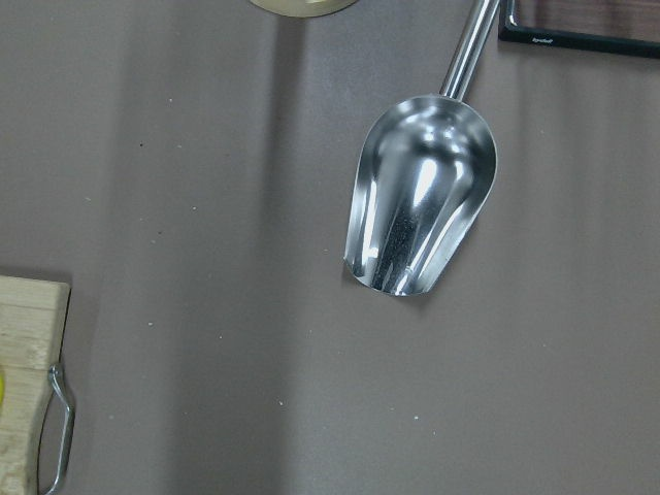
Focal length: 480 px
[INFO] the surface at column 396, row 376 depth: 0.36 m
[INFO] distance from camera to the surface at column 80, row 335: 0.37 m
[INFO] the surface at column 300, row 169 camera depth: 0.38 m
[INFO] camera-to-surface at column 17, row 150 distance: 0.38 m
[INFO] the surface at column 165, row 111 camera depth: 0.39 m
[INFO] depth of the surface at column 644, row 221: 0.38 m
